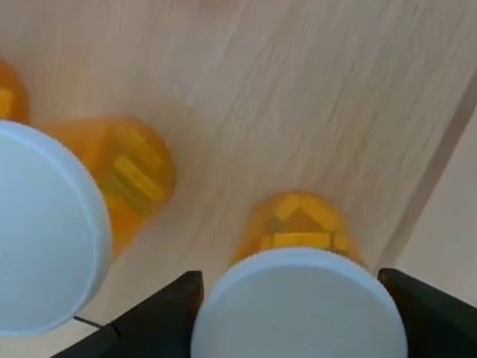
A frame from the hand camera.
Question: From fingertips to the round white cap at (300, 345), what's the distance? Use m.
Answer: 0.027

